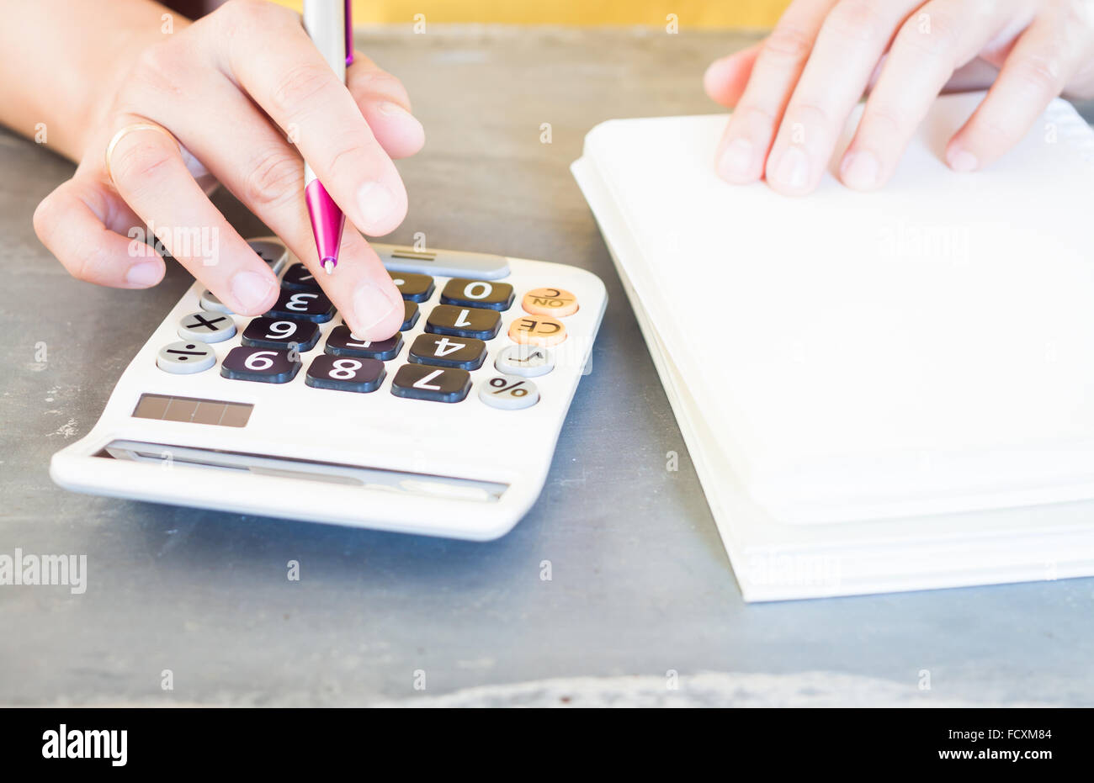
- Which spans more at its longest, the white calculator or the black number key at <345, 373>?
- the white calculator
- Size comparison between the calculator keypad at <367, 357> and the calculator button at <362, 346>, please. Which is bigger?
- the calculator keypad
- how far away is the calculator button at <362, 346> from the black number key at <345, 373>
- 0.5 inches
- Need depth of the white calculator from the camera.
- 13.5 inches
